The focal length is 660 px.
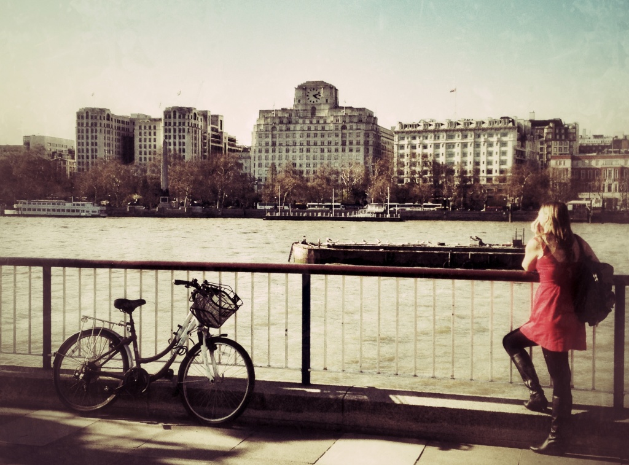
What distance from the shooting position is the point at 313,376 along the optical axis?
8.39 m

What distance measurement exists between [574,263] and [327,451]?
2.12m

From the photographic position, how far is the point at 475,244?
36531 millimetres

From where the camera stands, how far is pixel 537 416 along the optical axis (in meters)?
4.74

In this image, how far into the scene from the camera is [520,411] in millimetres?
4812

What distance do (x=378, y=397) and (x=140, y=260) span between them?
8.07ft

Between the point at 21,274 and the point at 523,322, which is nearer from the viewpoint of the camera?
the point at 523,322

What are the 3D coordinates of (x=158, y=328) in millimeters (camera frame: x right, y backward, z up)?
(-3152, -13406, -1952)

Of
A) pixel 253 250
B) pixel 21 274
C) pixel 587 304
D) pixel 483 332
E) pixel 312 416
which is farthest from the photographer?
pixel 253 250

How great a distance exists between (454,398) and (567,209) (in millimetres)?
1684

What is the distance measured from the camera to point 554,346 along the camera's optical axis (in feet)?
14.7

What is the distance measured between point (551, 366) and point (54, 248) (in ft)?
168

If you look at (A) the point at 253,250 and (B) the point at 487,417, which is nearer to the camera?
(B) the point at 487,417

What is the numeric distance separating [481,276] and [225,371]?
6.95 feet

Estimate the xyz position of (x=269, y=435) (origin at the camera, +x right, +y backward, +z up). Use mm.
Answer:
(-341, -4996, -1529)

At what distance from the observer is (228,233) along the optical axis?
230ft

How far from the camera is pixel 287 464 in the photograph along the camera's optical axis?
4.38 m

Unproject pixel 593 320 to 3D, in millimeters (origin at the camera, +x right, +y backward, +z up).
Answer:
(1851, -4391, -586)

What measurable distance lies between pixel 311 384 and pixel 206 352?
100 centimetres

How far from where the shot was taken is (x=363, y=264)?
31031 millimetres

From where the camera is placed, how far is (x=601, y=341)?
40.3 ft

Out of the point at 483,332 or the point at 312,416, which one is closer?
the point at 312,416

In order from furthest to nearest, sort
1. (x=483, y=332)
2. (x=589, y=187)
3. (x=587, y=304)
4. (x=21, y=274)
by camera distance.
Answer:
(x=589, y=187) > (x=21, y=274) > (x=483, y=332) > (x=587, y=304)
